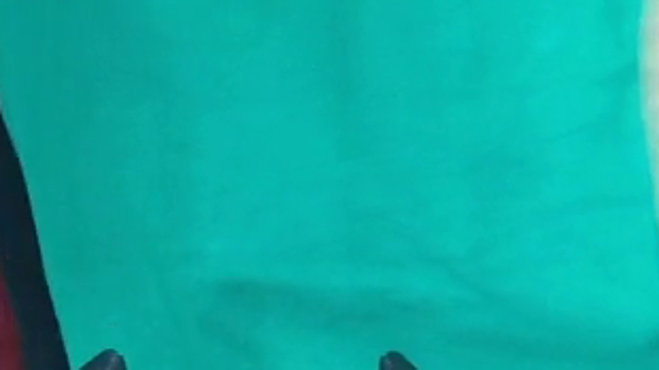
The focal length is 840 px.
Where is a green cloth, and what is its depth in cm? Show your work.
Pixel: (324, 137)
Opposite edges: (49, 273), (647, 150)
Apparent size = √((647 - 49)² + (273 - 150)²) = 611 px
True size ≈ 20.3 cm
Depth = focal length · true size / apparent size = 840 · 20.3 / 611 = 27.9 cm
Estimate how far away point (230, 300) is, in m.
0.249
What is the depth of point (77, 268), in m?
0.241
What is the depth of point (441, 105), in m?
0.270
